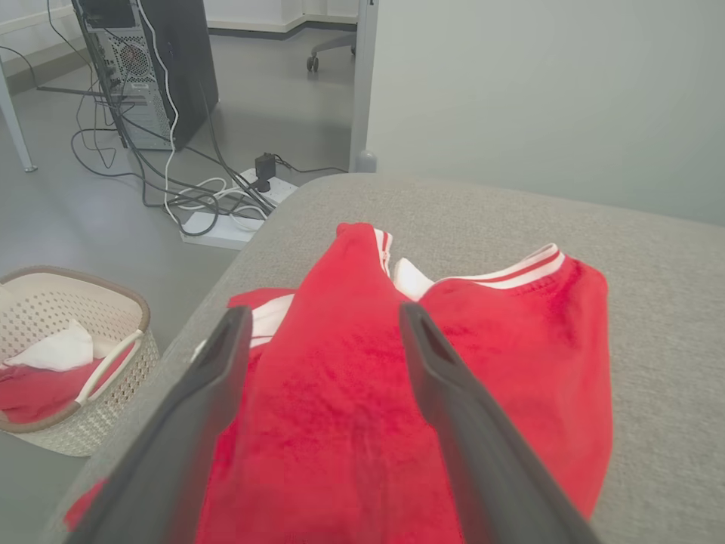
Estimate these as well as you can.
<question>Estimate the camera's range to the black computer tower @ (151, 67).</question>
<answer>0.988 m</answer>
<question>Estimate the camera's range to the spot at (717, 190).</question>
<answer>0.588 m</answer>
<question>Estimate the camera's range to the white power strip @ (226, 223).</question>
<answer>0.937 m</answer>
<question>Estimate the camera's range to the spot at (273, 449).</question>
<answer>0.134 m</answer>
<question>Estimate the camera's range to the spot at (257, 471).</question>
<answer>0.131 m</answer>
<question>Estimate the camera's range to the spot at (116, 228).</question>
<answer>0.933 m</answer>
<question>dist the spot at (116, 228) to the black computer tower @ (151, 67)?</question>
<answer>0.471 m</answer>
